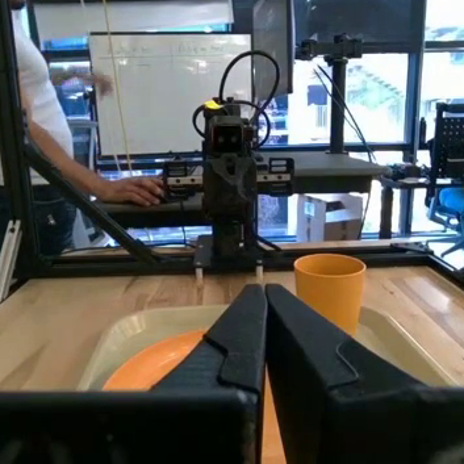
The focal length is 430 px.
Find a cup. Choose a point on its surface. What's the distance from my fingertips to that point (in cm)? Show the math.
Where the fingertips would meet: pixel (268, 303), depth ≈ 10.9 cm
Cup: pixel (320, 291), depth ≈ 44.4 cm
Ahead = object depth − fingertip depth = 44.4 − 10.9 = 33.5 cm
Right of the fingertips ≈ 8.6 cm
Down from the fingertips ≈ 4.5 cm
Straight-line distance = √(ahead² + right² + down²) = √(33.5² + 8.6² + 4.5²) = 34.9 cm
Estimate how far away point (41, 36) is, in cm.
333.8
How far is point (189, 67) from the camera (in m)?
3.284
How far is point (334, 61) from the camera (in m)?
1.328
